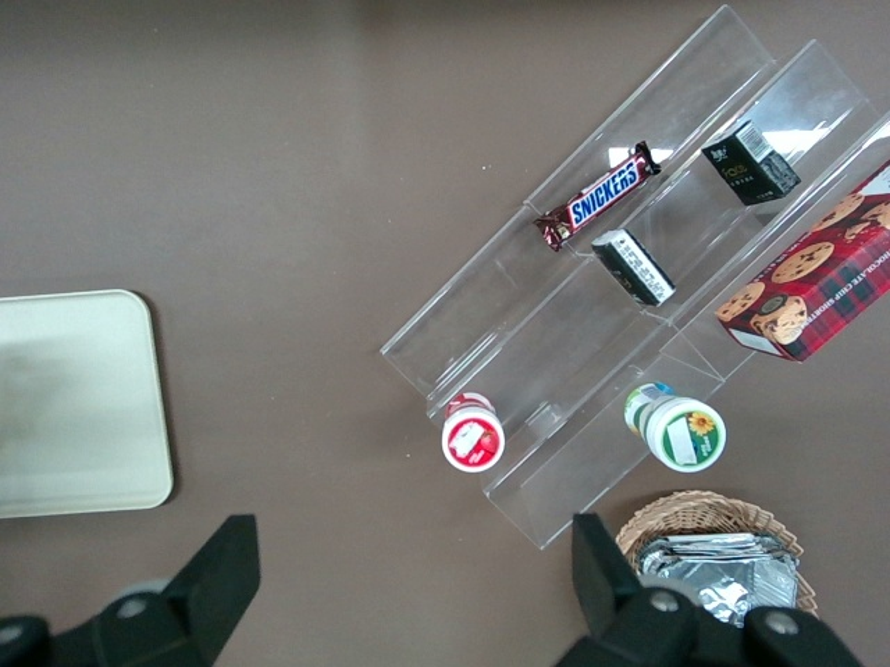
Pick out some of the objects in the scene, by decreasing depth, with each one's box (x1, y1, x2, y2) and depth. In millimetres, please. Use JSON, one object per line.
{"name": "clear plastic organizer", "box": [382, 7, 877, 547], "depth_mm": 624}
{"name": "wicker basket", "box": [616, 491, 818, 616], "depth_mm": 624}
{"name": "chocolate bar", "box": [534, 142, 661, 252], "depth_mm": 531}
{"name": "chocolate bar", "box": [592, 229, 676, 306], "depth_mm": 457}
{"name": "small black box", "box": [702, 121, 801, 206], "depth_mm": 456}
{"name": "white red-labeled cup", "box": [442, 392, 505, 472], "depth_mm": 434}
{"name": "white green-labeled cup", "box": [624, 384, 726, 472], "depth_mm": 380}

